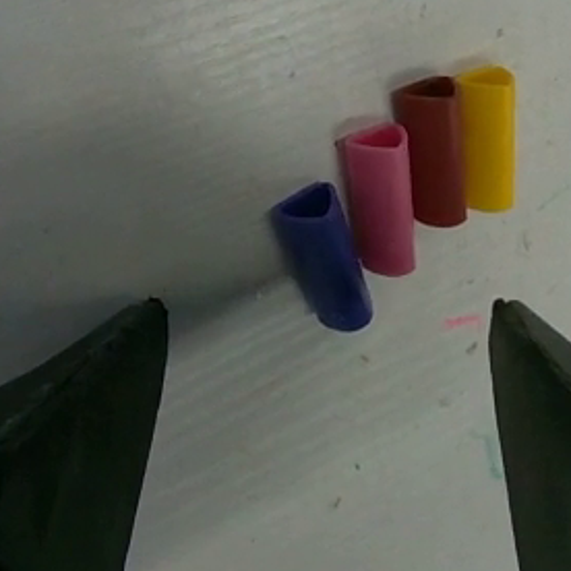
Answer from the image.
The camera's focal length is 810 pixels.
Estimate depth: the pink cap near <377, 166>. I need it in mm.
~157 mm
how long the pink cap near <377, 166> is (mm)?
~31 mm
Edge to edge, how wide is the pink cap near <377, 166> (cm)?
~1.2 cm
